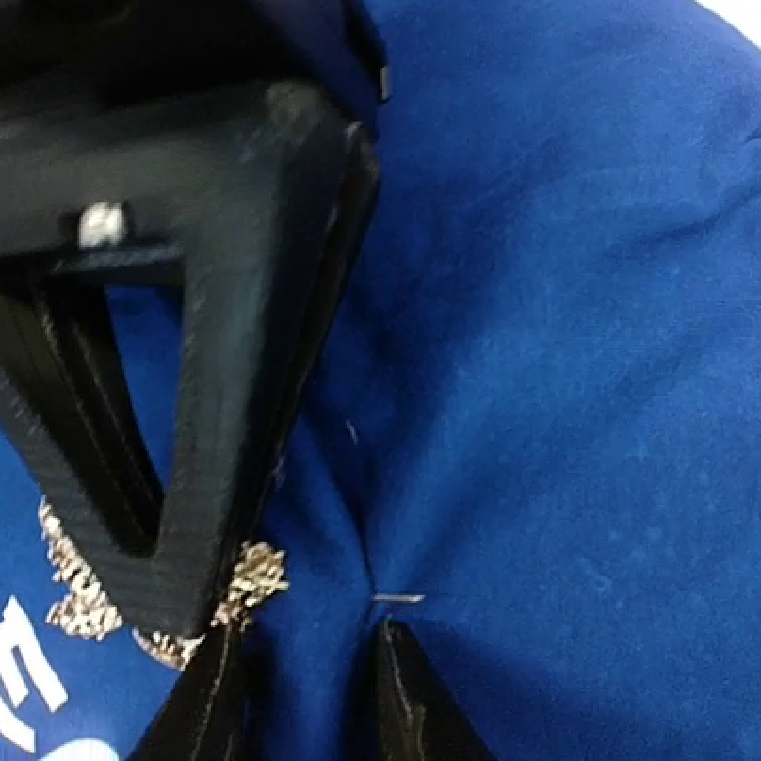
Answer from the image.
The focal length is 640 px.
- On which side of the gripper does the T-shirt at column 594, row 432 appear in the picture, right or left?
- right
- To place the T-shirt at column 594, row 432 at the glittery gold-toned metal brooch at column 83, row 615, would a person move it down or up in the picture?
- down
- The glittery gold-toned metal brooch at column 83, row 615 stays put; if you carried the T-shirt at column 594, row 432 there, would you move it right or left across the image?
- left
